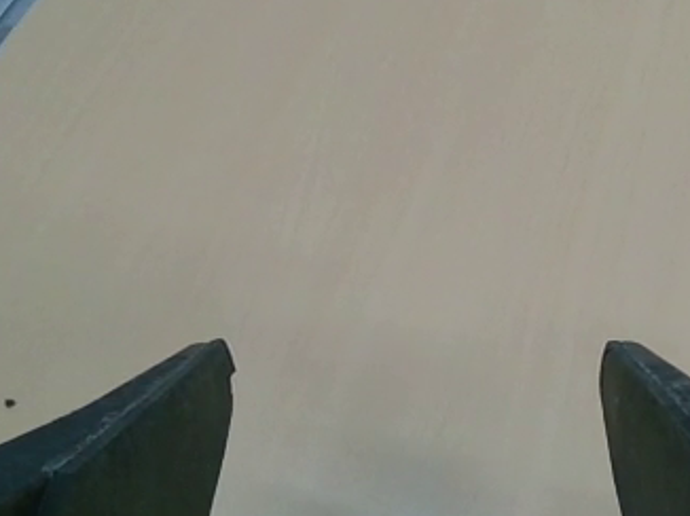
Looking at this photo, what's the depth of the surface at column 98, row 64?
1: 193 millimetres 2: 287 millimetres
Answer: 2: 287 millimetres
Could you work out the distance between the surface at column 98, row 64 and the surface at column 674, row 11?
1: 329 millimetres 2: 195 millimetres
Answer: 2: 195 millimetres
What's the distance to the surface at column 329, row 149 from the camera position?
1: 258 millimetres 2: 33 millimetres 3: 130 millimetres 4: 65 millimetres
Answer: 1: 258 millimetres
Not the pixel distance, the real one: how far is the surface at column 525, row 132 from the surface at column 34, row 5?
1: 44 millimetres 2: 89 millimetres 3: 180 millimetres 4: 364 millimetres
Answer: 3: 180 millimetres
Distance from the surface at column 329, row 149 to the surface at column 293, row 204?
1: 68 millimetres 2: 39 millimetres 3: 22 millimetres
Answer: 3: 22 millimetres
So how far away from us is the surface at column 34, row 5 in this picture?
1: 306 millimetres 2: 463 millimetres
Answer: 1: 306 millimetres
I wonder if the surface at column 320, row 409 is further away from the camera than the surface at column 293, row 204.
1: Yes 2: No
Answer: 2: No
the depth at the surface at column 674, row 11?
1: 168 millimetres 2: 440 millimetres 3: 711 millimetres 4: 272 millimetres
Answer: 4: 272 millimetres
